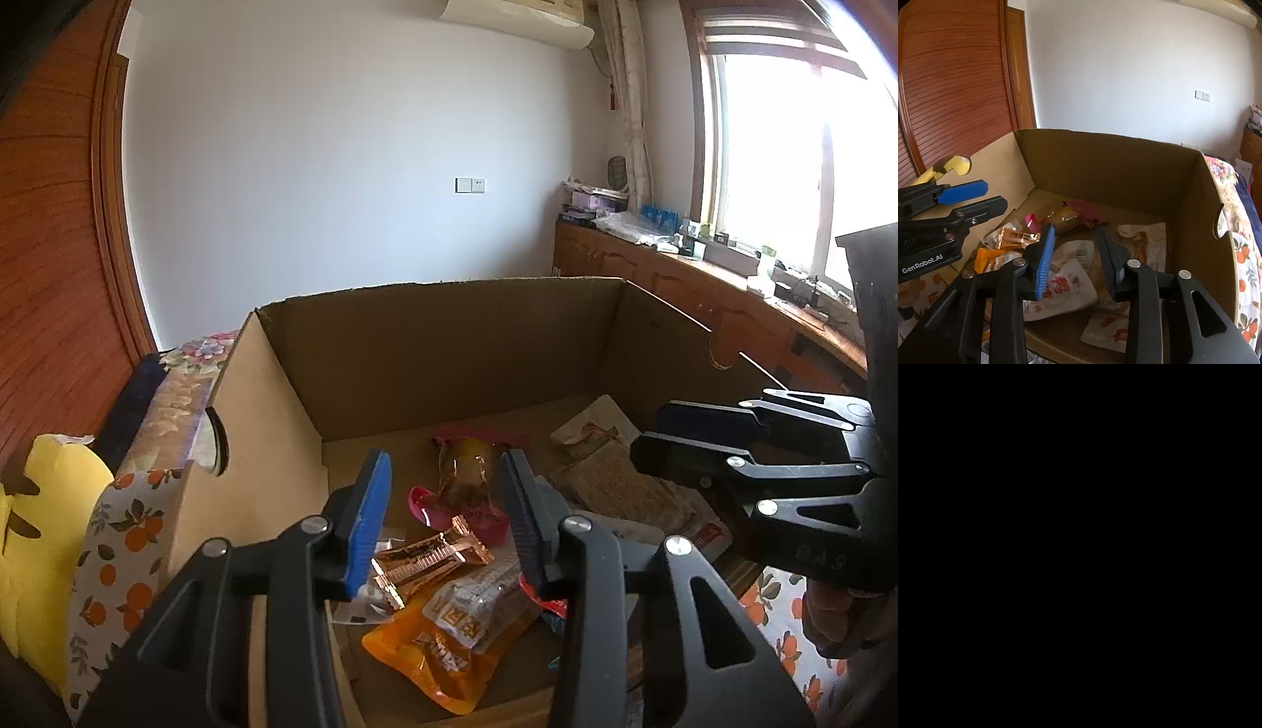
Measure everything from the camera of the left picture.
Question: Work out how far the open cardboard box @ (449, 346) is from the camera's viewpoint. Give it in centimeters.
Answer: The open cardboard box @ (449, 346) has a depth from the camera of 26.2 cm.

Question: What's the camera depth reading for pixel (175, 279), in centimeters?
Answer: The distance between the camera and pixel (175, 279) comes out to 142.3 cm.

Question: How far back from the lens is the orange packet @ (443, 644), in centimeters?
Answer: The depth of the orange packet @ (443, 644) is 12.8 cm.

Question: Roughly how far is the open cardboard box @ (449, 346) from the brown striped packet @ (431, 560) in the actual scene, in centimeters?
Answer: Between the open cardboard box @ (449, 346) and the brown striped packet @ (431, 560), the distance is 15.5 cm.

Question: the depth at the brown striped packet @ (431, 560), in centimeters?
Answer: From the lens, the brown striped packet @ (431, 560) is about 16.3 cm away.

Question: Please report how much more distance separates the camera from pixel (413, 82) than from pixel (491, 653). Give it in centimeters.
Answer: The distance from the camera to pixel (413, 82) exceeds that to pixel (491, 653) by 118.4 cm.

Question: Tell me which of pixel (329, 109) and pixel (611, 163) sits nearer to the lens.
Answer: Of pixel (329, 109) and pixel (611, 163), the shallower in depth is pixel (329, 109).

